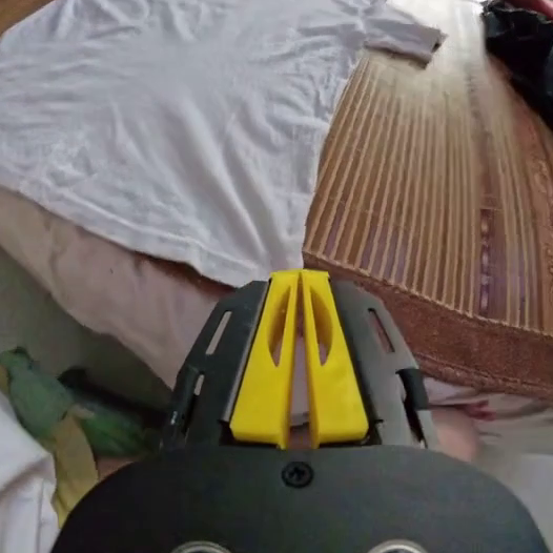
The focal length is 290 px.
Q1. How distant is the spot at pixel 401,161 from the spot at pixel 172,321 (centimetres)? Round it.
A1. 38 cm.

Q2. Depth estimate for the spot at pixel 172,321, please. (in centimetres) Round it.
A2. 33 cm.

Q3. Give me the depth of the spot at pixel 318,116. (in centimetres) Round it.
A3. 39 cm.

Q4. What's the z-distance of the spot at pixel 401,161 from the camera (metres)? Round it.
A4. 0.39 m.

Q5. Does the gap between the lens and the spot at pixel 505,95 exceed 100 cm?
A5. Nope.

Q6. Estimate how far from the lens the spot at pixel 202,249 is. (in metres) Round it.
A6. 0.32 m.

